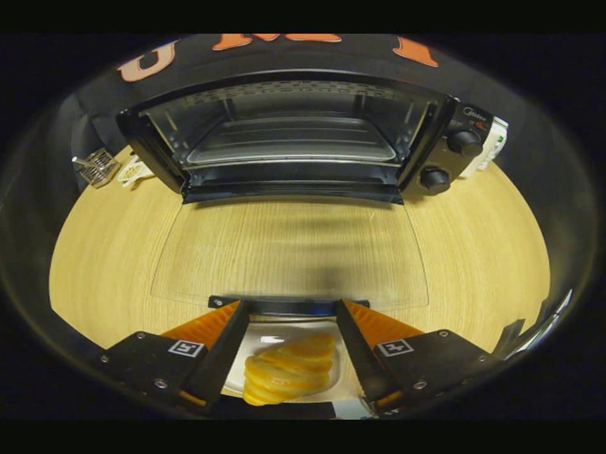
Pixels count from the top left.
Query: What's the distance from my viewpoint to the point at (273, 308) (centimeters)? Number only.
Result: 18
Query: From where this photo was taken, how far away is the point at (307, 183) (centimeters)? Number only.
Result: 27
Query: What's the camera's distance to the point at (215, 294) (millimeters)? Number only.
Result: 196
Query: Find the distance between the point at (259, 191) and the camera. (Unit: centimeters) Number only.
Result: 25
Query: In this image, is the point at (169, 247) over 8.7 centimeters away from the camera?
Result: yes
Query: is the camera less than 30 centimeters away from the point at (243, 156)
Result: yes
